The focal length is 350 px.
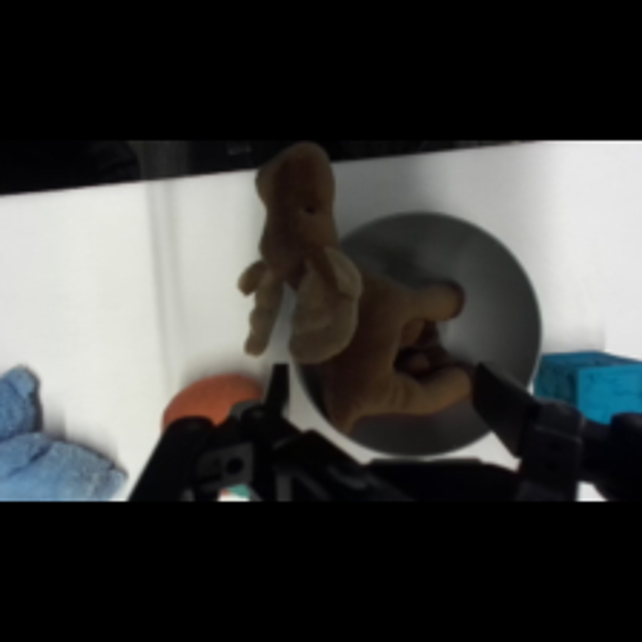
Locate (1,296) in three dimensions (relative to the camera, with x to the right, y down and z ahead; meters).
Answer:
(-0.282, -0.025, 0.305)

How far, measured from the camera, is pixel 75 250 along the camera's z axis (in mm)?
301

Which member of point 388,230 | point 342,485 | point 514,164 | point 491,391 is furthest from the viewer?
point 514,164

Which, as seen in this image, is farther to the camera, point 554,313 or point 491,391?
point 554,313

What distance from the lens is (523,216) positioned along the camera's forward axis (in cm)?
30.0

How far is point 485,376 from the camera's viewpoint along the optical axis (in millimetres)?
139

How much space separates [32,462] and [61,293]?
0.463 ft

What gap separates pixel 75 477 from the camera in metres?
0.276

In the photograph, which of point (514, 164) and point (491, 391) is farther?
point (514, 164)

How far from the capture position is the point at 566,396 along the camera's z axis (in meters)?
0.275

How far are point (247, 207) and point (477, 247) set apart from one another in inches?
7.52

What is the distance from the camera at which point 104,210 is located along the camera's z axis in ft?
0.977

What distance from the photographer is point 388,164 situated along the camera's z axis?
0.296 m

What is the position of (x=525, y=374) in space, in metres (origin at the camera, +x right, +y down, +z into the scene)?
(0.150, 0.036, 0.254)

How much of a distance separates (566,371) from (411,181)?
0.198 m

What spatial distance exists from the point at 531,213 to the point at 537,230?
0.016 metres

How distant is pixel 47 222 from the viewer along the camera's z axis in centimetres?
29.8

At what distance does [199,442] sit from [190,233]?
0.248 metres

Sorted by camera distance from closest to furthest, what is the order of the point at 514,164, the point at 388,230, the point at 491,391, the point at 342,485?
the point at 342,485, the point at 491,391, the point at 388,230, the point at 514,164

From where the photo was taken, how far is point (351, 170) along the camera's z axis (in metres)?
0.296

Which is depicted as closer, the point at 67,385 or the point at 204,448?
the point at 204,448

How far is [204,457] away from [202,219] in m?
0.253

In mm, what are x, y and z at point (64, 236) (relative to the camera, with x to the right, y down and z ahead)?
(-223, -77, 300)
